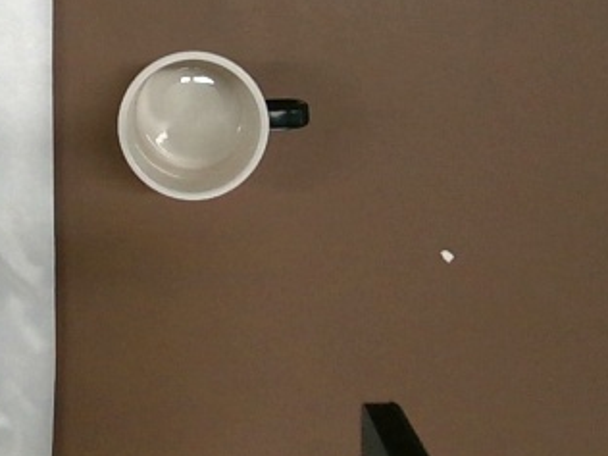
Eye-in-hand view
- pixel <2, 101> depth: 51.2 cm
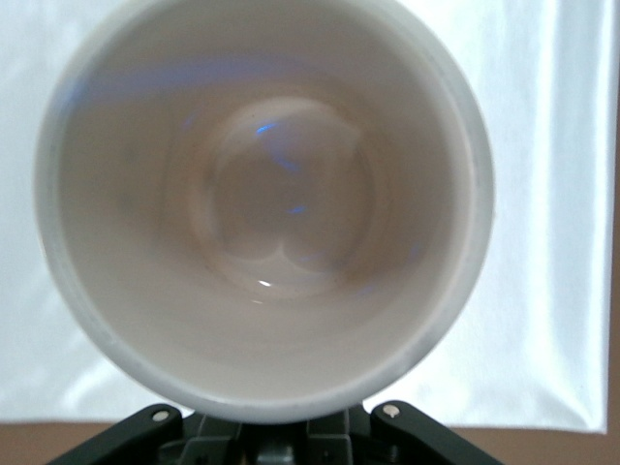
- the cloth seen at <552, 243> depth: 25.7 cm
